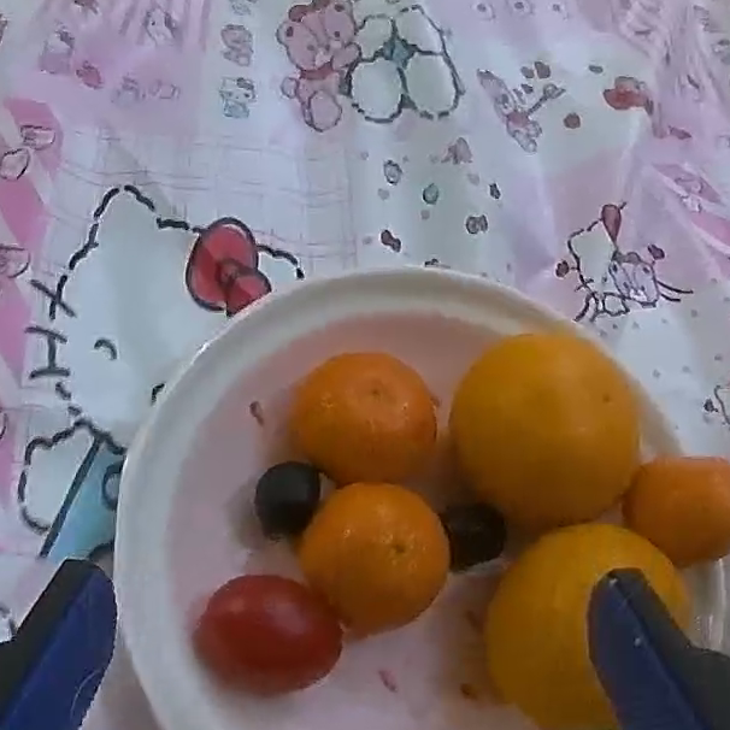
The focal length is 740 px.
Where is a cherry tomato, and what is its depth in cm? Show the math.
Position in the image: (268, 631)
Opposite edges: (195, 634), (341, 634)
Size in pixels = 341 - 195 = 146 px
Real size ≈ 4.0 cm
Distance = focal length * real size / size in pixels = 740 * 4.0 / 146 = 20.3 cm
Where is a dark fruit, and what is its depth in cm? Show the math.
Position in the image: (287, 496)
Opposite edges: (287, 461), (287, 537)
Size in pixels = 537 - 461 = 76 px
Real size ≈ 2.3 cm
Distance = focal length * real size / size in pixels = 740 * 2.3 / 76 = 22.4 cm
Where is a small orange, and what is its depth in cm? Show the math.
Position in the image: (375, 551)
Opposite edges: (329, 497), (425, 608)
Size in pixels = sqrt((425 - 329)^2 + (608 - 497)^2) = 147 px
Real size ≈ 4.2 cm
Distance = focal length * real size / size in pixels = 740 * 4.2 / 147 = 21.1 cm
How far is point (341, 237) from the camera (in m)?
0.276
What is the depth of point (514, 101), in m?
0.346
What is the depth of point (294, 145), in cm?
29.1
